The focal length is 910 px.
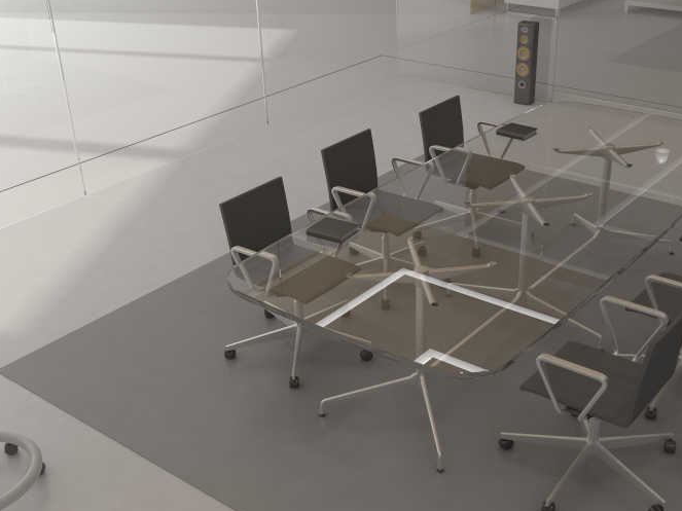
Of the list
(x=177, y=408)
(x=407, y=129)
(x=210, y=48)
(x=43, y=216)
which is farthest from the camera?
(x=407, y=129)

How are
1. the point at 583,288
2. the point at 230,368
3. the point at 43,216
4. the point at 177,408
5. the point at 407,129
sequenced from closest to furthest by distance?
the point at 583,288, the point at 177,408, the point at 230,368, the point at 43,216, the point at 407,129

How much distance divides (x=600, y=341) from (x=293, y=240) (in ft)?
5.30

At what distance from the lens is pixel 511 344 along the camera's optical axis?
10.7 feet

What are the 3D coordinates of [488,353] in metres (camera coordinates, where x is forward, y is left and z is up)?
(3.21, -0.52, -0.35)

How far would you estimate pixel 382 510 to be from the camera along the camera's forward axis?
3544 millimetres

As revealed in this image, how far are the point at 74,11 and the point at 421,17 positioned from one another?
3.62 meters

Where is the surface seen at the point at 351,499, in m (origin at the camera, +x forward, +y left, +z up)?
(3.61, -0.04, -0.97)

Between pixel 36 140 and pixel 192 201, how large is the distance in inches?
43.0

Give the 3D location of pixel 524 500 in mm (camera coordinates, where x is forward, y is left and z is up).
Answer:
(3558, -724, -969)

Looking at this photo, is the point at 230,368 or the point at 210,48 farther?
the point at 210,48

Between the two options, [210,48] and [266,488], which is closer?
[266,488]

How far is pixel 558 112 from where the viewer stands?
5574mm

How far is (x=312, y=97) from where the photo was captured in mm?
8204

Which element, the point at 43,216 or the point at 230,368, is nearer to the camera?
the point at 230,368

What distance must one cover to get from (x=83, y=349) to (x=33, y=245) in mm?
1428

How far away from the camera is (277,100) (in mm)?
7863

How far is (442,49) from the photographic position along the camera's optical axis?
8.64 metres

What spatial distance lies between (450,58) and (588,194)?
14.7 feet

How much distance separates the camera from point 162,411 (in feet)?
13.8

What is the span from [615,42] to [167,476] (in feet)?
17.9

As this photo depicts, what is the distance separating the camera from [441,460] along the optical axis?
12.2ft

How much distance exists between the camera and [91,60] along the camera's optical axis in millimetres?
6332
